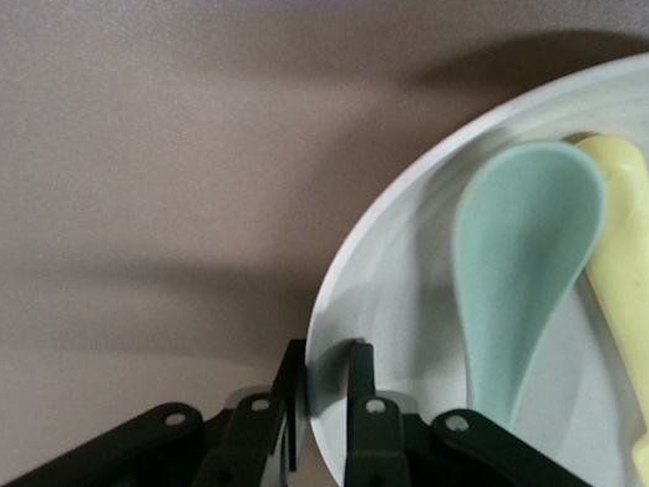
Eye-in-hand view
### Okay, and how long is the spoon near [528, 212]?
6.7 centimeters.

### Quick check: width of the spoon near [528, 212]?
3.5 centimeters.

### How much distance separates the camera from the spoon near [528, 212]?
13.1 centimeters.

